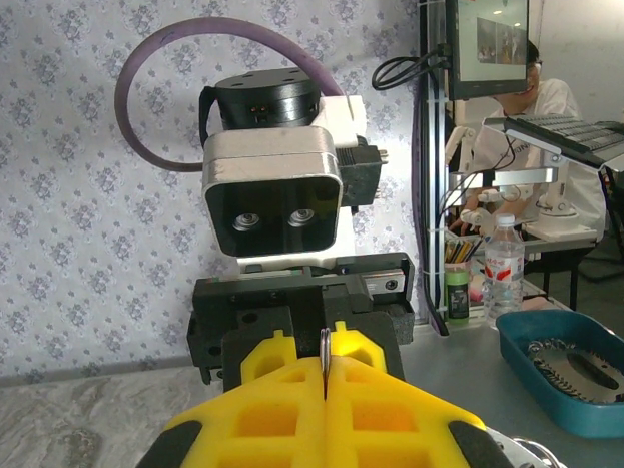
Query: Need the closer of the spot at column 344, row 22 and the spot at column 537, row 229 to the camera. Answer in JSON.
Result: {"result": "spot at column 344, row 22"}
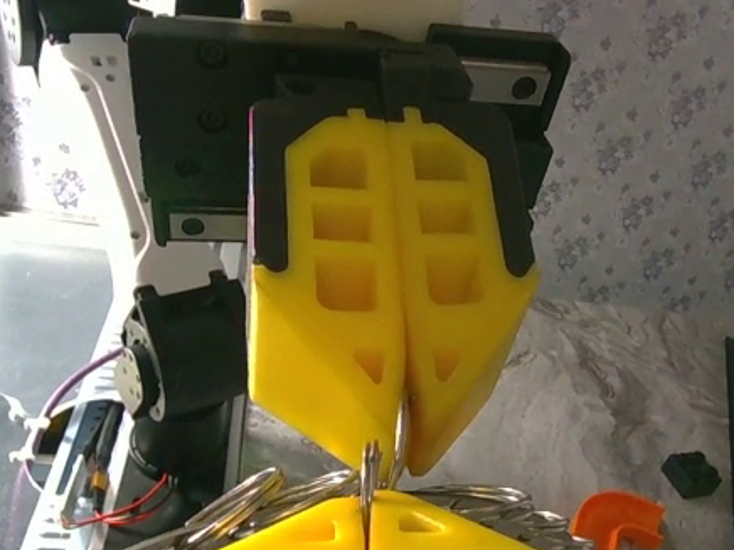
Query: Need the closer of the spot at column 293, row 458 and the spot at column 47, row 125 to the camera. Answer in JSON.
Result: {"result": "spot at column 293, row 458"}
